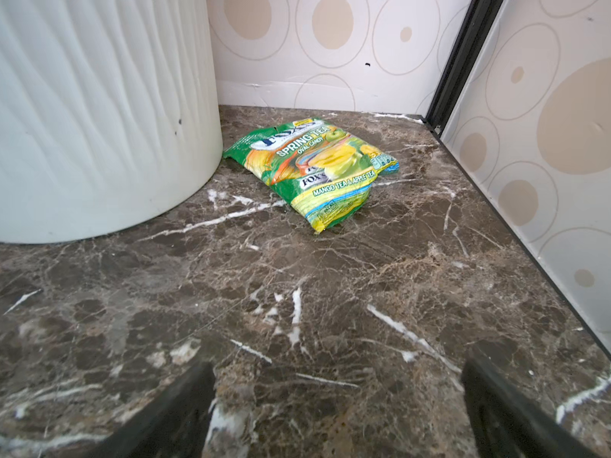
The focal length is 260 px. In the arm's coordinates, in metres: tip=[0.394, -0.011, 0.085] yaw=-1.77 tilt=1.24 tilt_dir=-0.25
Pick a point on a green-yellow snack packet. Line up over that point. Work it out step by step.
Green-yellow snack packet: at (320, 166)
Where the gripper would land: (319, 415)
Error right in the picture ~ -0.009 m
Error up in the picture ~ 0.178 m
Picture right, in the arm's axes = (cos(yaw), sin(yaw)) = (cos(-1.77), sin(-1.77)) = (-0.198, -0.980)
Picture up, in the arm's axes = (-sin(yaw), cos(yaw)) = (0.980, -0.198)
Move = error right * picture right + error up * picture up = -0.009 * (-0.198, -0.980) + 0.178 * (0.980, -0.198) = (0.176, -0.026) m
New position = tip + move = (0.394, -0.011) + (0.176, -0.026) = (0.570, -0.037) m
Length of the move = sqrt(0.176**2 + (-0.026)**2) = 0.178 m
Lined up before the move (within 0.02 m)? 0.178 >= 0.02, so no
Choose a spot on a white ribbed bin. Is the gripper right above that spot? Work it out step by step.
White ribbed bin: at (98, 134)
Where the gripper would land: (319, 415)
Error right in the picture ~ -0.144 m
Error up in the picture ~ 0.116 m
Picture right, in the arm's axes = (cos(yaw), sin(yaw)) = (cos(-1.77), sin(-1.77)) = (-0.198, -0.980)
Picture up, in the arm's axes = (-sin(yaw), cos(yaw)) = (0.980, -0.198)
Move = error right * picture right + error up * picture up = -0.144 * (-0.198, -0.980) + 0.116 * (0.980, -0.198) = (0.142, 0.118) m
New position = tip + move = (0.394, -0.011) + (0.142, 0.118) = (0.536, 0.107) m
Length of the move = sqrt(0.142**2 + 0.118**2) = 0.185 m
Lined up (within 0.02 m)? 0.185 >= 0.02, so no
